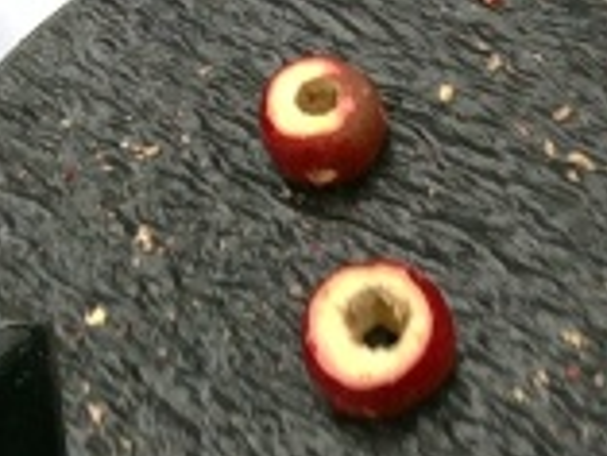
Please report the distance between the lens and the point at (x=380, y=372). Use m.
About 0.156 m
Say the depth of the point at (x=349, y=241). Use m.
About 0.193 m
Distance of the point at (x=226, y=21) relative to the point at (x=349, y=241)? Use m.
About 0.070 m
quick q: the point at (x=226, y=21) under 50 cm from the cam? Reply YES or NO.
YES
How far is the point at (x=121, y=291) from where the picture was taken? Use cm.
About 19.7 cm
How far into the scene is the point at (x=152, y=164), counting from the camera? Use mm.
About 211 mm
